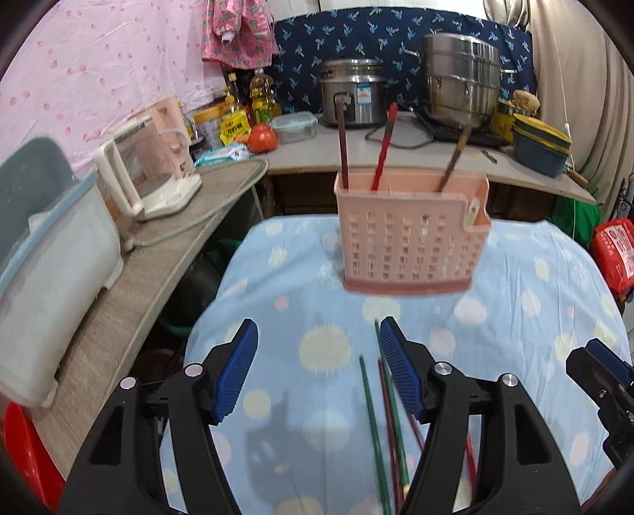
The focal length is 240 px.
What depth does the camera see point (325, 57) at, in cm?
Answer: About 79.1 centimeters from the camera.
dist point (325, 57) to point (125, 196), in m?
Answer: About 0.954 meters.
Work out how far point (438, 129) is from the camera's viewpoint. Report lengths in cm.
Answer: The depth is 61.3 centimeters.
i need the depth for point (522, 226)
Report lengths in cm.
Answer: It's 36.4 centimeters away.
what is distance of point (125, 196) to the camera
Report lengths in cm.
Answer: Somewhere near 35.9 centimeters.
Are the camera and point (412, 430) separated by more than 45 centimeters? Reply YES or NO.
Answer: NO
